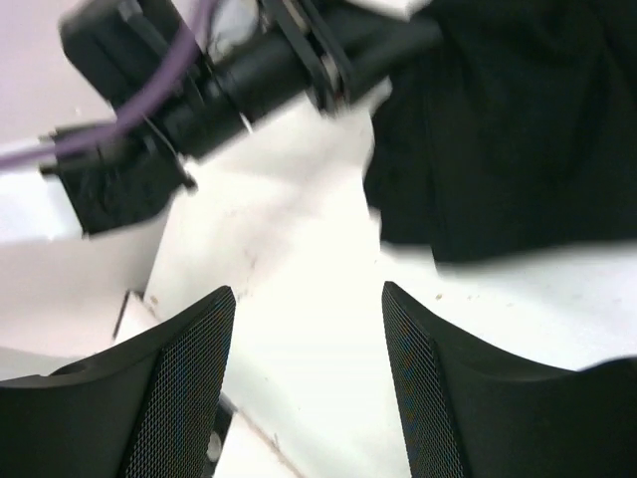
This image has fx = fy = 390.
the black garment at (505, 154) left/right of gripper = right
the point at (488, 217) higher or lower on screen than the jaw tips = higher
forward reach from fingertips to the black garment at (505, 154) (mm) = 151
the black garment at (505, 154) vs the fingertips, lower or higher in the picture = higher
